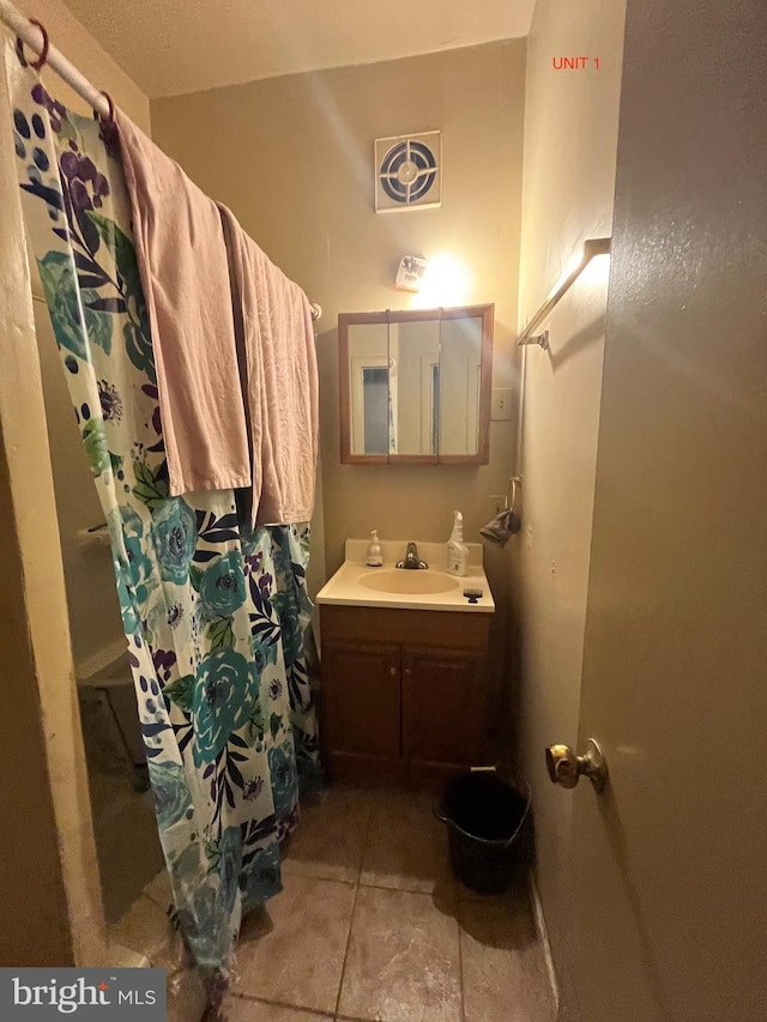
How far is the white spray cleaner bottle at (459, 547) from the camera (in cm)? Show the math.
Endpoints: (457, 510), (457, 576)
Physical span ≈ 27.5 cm
Span in the image = 576 − 510 = 66 px
Focal length ≈ 430 px
Depth = focal length × physical span / span in the image = 430 × 27.5 / 66 = 179.2 cm
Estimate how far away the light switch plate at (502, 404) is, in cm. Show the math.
Endpoints: (502, 387), (501, 421)
Physical span ≈ 14.2 cm
Span in the image = √((502 − 501)² + (421 − 387)²) = 34 px
Depth = focal length × physical span / span in the image = 430 × 14.2 / 34 = 179.6 cm
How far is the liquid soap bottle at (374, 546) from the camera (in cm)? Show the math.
Endpoints: (374, 530), (374, 568)
Physical span ≈ 16.8 cm
Span in the image = 568 − 530 = 38 px
Depth = focal length × physical span / span in the image = 430 × 16.8 / 38 = 190.1 cm
